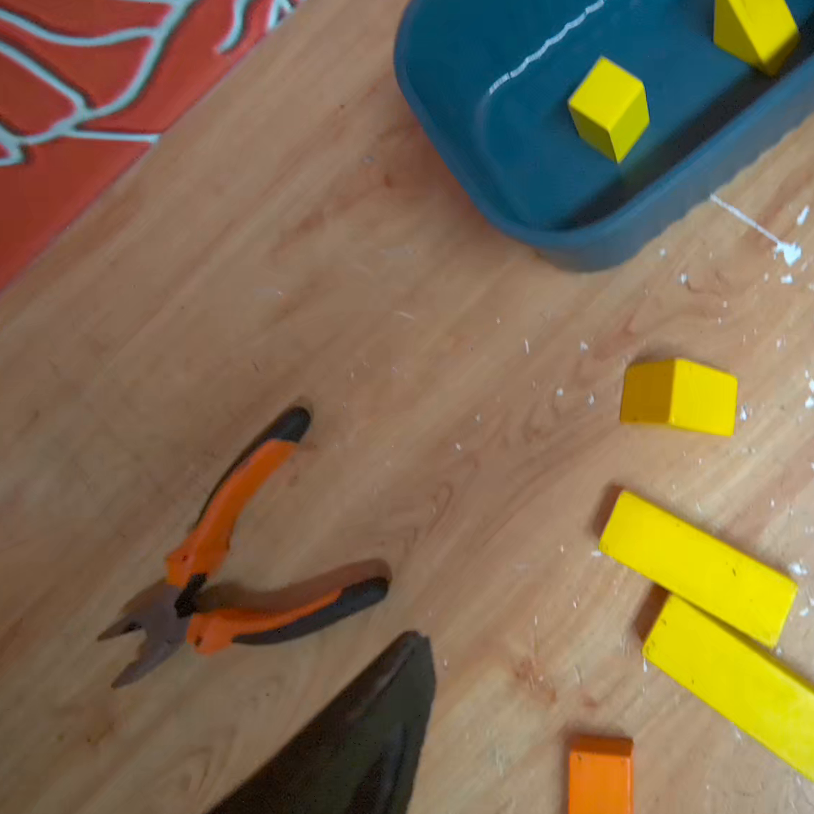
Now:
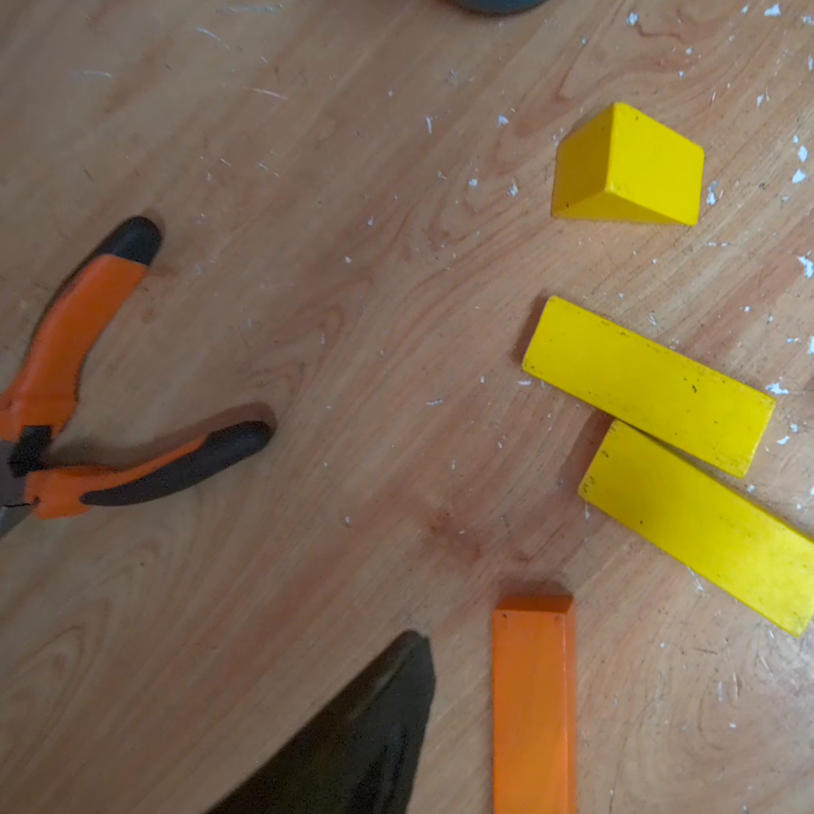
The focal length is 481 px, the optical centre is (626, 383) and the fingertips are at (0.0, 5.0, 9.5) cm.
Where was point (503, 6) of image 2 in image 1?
[585, 265]
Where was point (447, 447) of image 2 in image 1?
[531, 604]
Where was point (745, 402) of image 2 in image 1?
[774, 585]
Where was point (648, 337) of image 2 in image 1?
[696, 523]
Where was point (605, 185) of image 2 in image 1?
[668, 419]
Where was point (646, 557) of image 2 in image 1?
[693, 708]
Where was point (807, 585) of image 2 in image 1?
out of view
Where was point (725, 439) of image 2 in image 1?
[759, 615]
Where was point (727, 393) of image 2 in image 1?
[760, 577]
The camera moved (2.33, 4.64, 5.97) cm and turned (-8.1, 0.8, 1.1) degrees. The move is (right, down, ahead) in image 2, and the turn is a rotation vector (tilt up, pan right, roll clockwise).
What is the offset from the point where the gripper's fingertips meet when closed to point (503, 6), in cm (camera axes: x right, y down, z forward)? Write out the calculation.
Match in image 1: (585, 265)
Lens distortion: small
Corrected for the turn = (585, 265) rotated by (8.1, -0.8, -1.1) degrees = (573, 191)
Parallax in y = 191 - 6 = 185 px
Pixels from centre = 191 - 383 = -192 px
Depth = (focal length × move down - pixels from centre × move ahead) / parallax = (481 × 4.64 - (-192) × 5.97) / 185 = (2231.84 - (-1146.24)) / 185 = 3378.08 / 185 = 18.3 cm
Right of the camera ≈ -4.7 cm
Down from the camera ≈ -13.5 cm
From the fingertips = (right, down, depth) - fingertips = (-4.7, -13.5, 18.3) - (0.0, 5.0, 9.5) = (-4.7, -18.5, 8.8) cm
If I closed now, would that point be between the fingertips? no
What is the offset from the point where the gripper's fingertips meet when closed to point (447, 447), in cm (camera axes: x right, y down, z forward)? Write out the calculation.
Match in image 1: (531, 604)
Lens distortion: small
Corrected for the turn = (531, 604) rotated by (8.1, -0.8, -1.1) degrees = (533, 528)
Parallax in x = 533 - 447 = 86 px
Pixels from centre = 533 - 626 = -93 px
Depth = (focal length × move right - pixels from centre × move ahead) / parallax = (481 × 2.33 - (-93) × 5.97) / 86 = (1120.73 - (-555.21)) / 86 = 1675.94 / 86 = 19.5 cm
Right of the camera ≈ -7.3 cm
Down from the camera ≈ 2.4 cm
From the fingertips = (right, down, depth) - fingertips = (-7.3, 2.4, 19.5) - (0.0, 5.0, 9.5) = (-7.3, -2.6, 10.0) cm
If I closed now, would that point be between the fingertips? no
